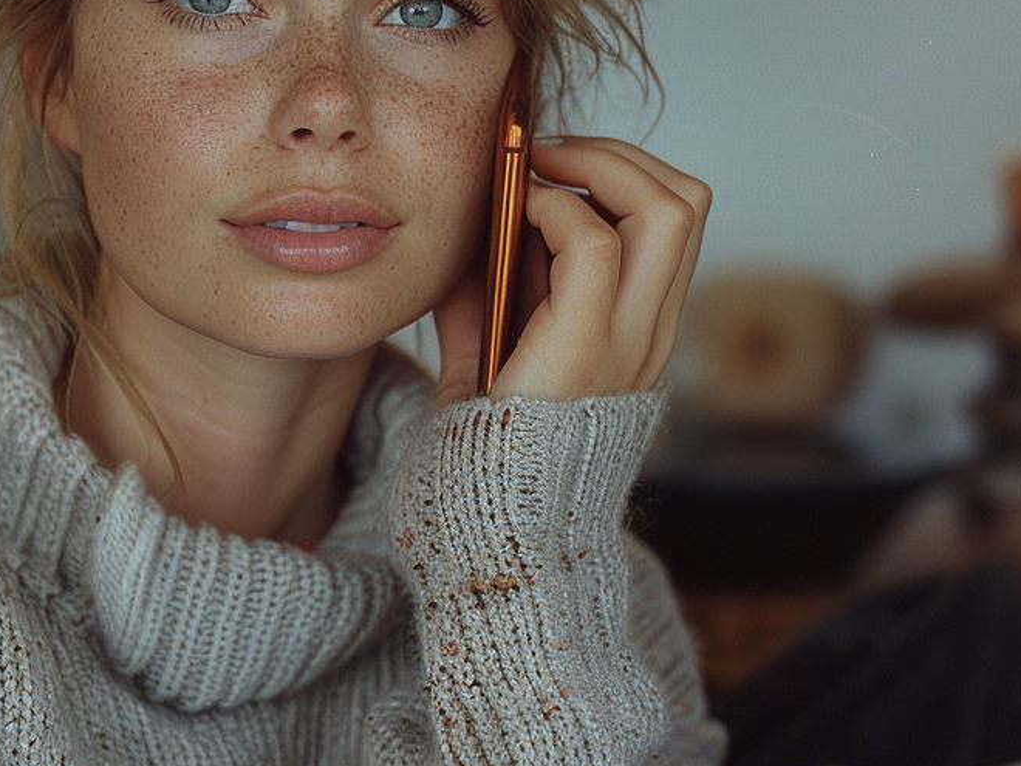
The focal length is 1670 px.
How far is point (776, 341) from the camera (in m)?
2.973
